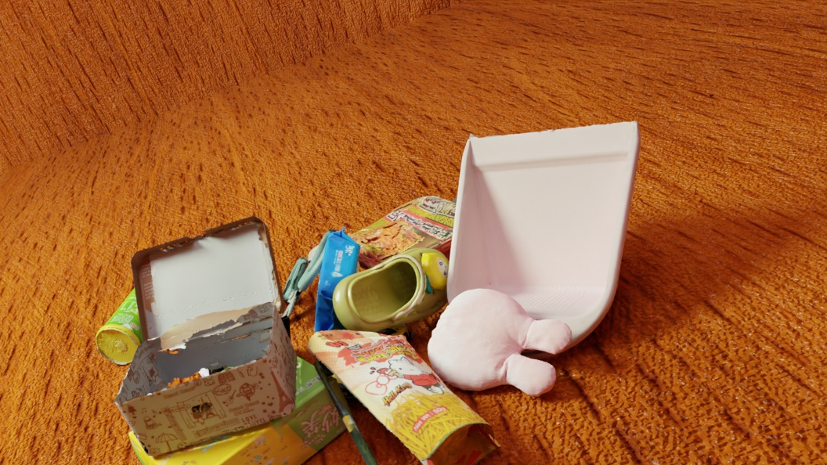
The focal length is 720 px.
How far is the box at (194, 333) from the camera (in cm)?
82.9
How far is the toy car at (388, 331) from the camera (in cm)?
88.9
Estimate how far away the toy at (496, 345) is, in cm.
79.9
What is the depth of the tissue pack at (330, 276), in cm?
98.3
